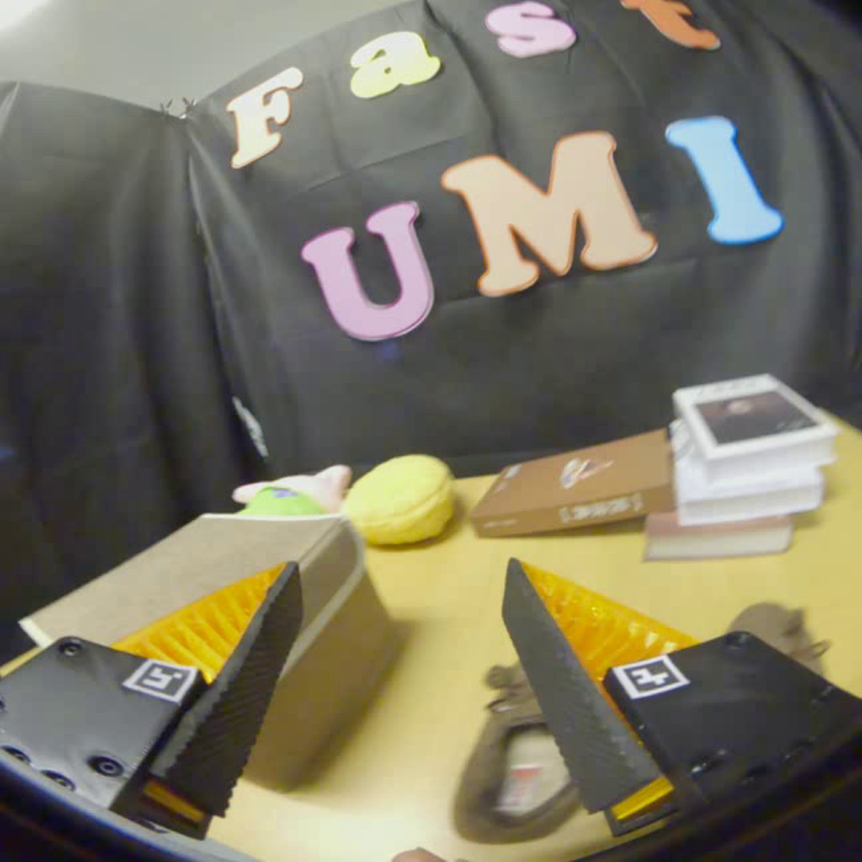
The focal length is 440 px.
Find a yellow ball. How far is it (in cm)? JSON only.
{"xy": [401, 494], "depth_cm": 56.5}
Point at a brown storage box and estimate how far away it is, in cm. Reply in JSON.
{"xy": [596, 484], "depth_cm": 49.1}
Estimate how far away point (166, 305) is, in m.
0.899
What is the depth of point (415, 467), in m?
0.607
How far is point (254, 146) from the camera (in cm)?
94.9
